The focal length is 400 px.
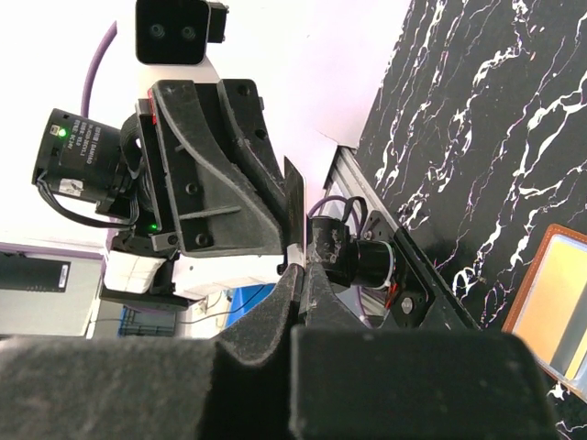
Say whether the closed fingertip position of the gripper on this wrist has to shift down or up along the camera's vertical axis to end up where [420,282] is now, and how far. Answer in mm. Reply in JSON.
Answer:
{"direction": "down", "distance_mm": 55}

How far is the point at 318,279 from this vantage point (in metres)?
0.120

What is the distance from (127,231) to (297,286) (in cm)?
28.1

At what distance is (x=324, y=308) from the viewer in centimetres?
9.5

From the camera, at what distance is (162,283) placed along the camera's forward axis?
22.31 inches

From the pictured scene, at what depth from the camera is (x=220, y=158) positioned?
0.212 meters

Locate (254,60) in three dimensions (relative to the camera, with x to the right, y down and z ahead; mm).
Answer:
(-61, -256, 648)

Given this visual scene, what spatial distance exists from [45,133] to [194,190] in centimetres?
12.0

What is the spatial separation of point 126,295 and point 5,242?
0.351 meters

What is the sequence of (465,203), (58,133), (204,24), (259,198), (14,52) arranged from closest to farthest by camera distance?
(259,198)
(204,24)
(58,133)
(465,203)
(14,52)

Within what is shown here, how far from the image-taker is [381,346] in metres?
0.032

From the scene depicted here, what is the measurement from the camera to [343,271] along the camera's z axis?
0.473 meters

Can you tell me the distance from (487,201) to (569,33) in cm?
15.7

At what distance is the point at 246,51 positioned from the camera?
25.16 inches

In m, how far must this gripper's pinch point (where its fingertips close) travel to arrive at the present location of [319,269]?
0.018

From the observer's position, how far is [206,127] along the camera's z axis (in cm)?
22.0

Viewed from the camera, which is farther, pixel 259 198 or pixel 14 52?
pixel 14 52

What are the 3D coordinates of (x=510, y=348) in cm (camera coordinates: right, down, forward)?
(1.8, 1.1, 3.1)

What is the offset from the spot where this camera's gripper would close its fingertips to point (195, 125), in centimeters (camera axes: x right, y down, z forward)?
(-5.6, -7.0, 7.0)

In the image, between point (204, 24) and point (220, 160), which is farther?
point (204, 24)

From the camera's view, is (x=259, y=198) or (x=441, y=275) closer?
(x=259, y=198)

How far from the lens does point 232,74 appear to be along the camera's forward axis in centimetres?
65.6

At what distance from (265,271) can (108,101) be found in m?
0.377

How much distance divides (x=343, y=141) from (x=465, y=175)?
35.7 cm

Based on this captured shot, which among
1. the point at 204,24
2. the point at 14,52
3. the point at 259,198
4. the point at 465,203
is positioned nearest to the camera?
the point at 259,198

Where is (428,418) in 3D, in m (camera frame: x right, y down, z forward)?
(0.010, 0.015, 0.028)

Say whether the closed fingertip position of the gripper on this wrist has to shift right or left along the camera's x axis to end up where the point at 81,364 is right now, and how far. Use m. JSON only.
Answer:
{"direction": "left", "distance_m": 0.022}
